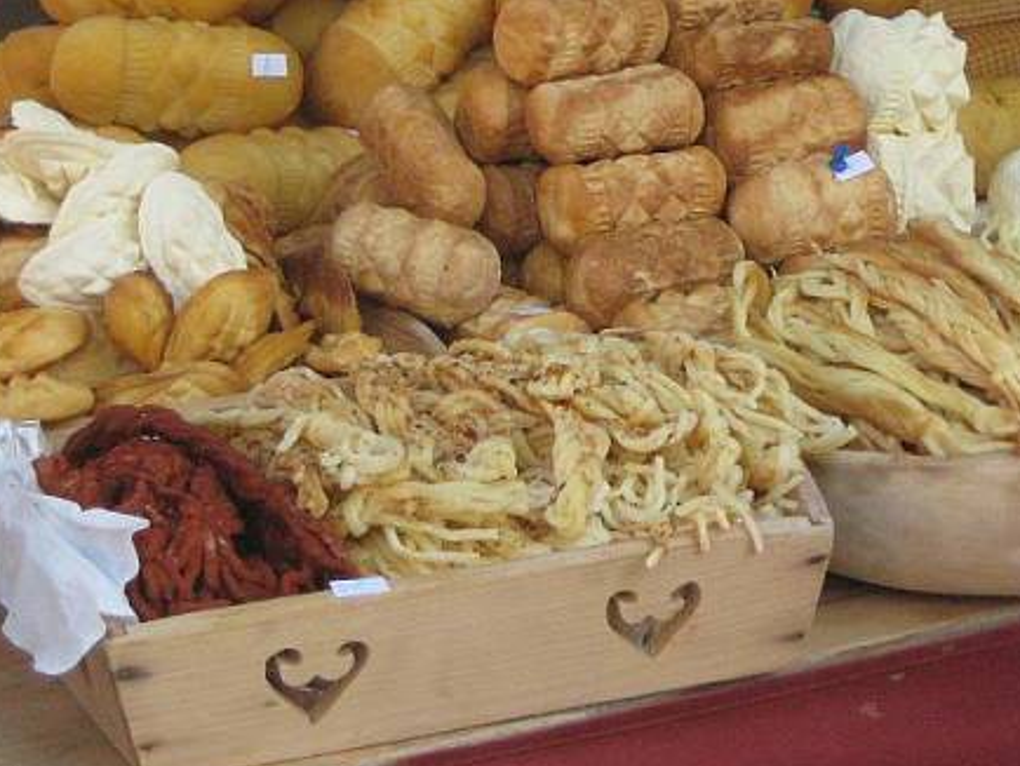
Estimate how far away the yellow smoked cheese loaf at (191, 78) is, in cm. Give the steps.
Opposite edges: (47, 70), (303, 87)
Real span ≈ 25.3 cm
Span in pixels = √((303 - 47)² + (87 - 70)²) = 257 px
Focal length ≈ 2010 px
Depth = focal length × real span / span in pixels = 2010 × 25.3 / 257 = 197.9 cm
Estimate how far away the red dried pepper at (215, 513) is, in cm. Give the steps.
Opposite edges: (35, 467), (355, 576)
Real span ≈ 21.7 cm
Span in pixels = √((355 - 35)² + (576 - 467)²) = 338 px
Depth = focal length × real span / span in pixels = 2010 × 21.7 / 338 = 129.0 cm
